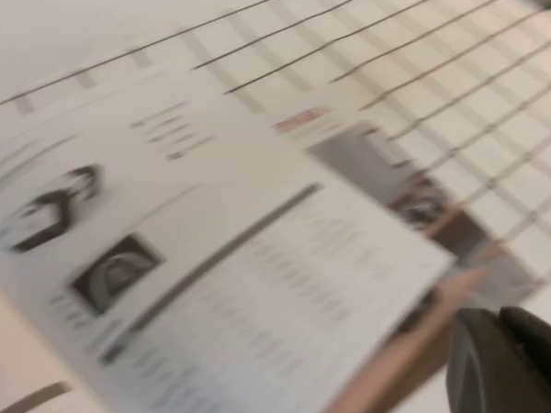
1. Could you tell me how far apart pixel (522, 329) and pixel (449, 312) really are? No need to be exact.
about 0.25 m
2. Estimate depth: pixel (497, 391). No need to be exact.
about 0.08 m
3. Estimate how far from the lens pixel (509, 384) is. No need to be exact.
about 0.08 m
